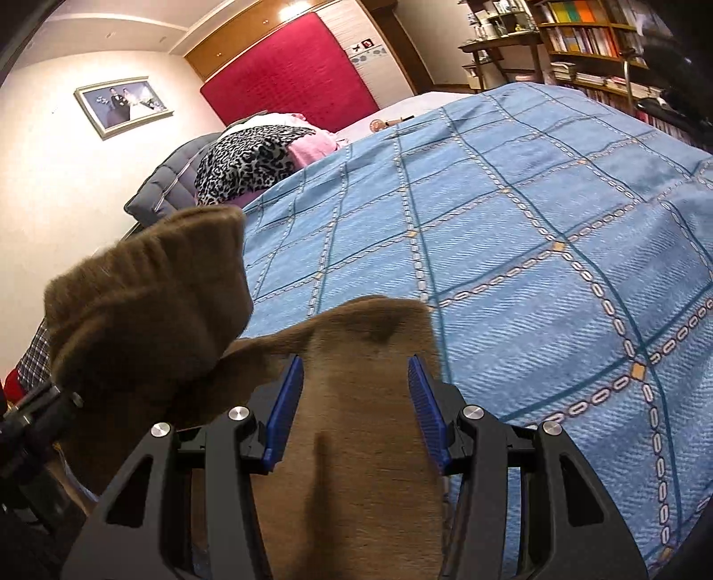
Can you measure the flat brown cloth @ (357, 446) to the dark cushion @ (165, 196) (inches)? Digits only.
69.8

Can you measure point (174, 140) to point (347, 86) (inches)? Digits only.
81.7

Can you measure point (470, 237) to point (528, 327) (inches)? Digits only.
5.1

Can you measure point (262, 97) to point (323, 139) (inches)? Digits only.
90.1

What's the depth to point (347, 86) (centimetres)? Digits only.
262.9

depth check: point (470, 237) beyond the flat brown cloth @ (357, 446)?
yep

